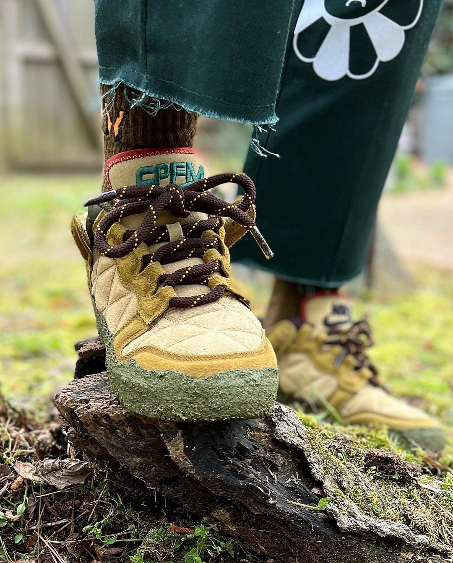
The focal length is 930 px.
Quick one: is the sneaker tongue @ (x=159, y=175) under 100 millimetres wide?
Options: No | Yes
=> Yes
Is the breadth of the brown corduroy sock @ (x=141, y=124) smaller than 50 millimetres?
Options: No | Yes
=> No
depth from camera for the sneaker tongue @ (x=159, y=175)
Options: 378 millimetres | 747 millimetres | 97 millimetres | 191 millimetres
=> 747 millimetres
